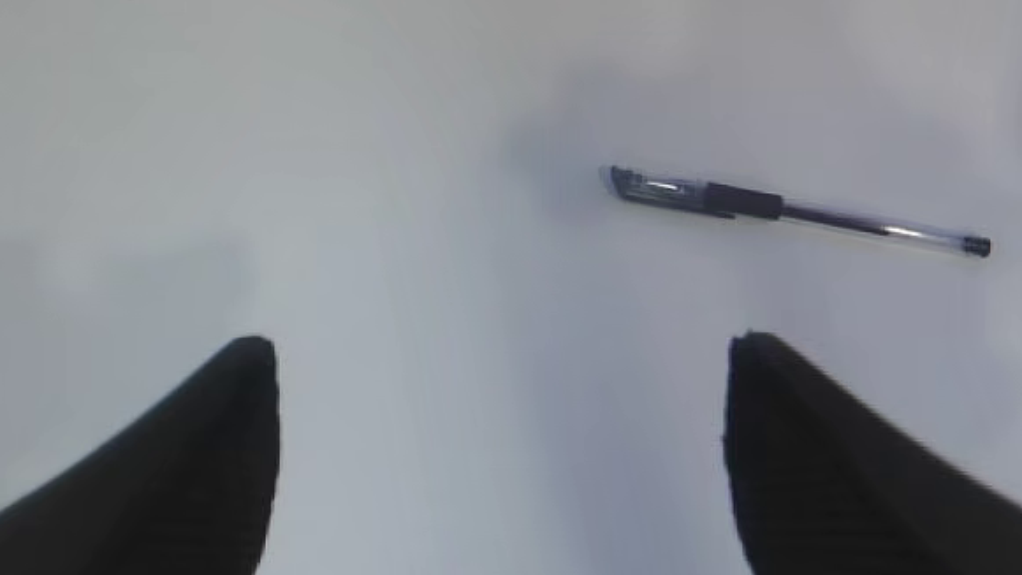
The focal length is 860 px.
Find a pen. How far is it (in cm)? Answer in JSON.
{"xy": [686, 196], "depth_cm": 34.3}
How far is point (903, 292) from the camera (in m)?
0.34
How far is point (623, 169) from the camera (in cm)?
35.0
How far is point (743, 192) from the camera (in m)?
0.34
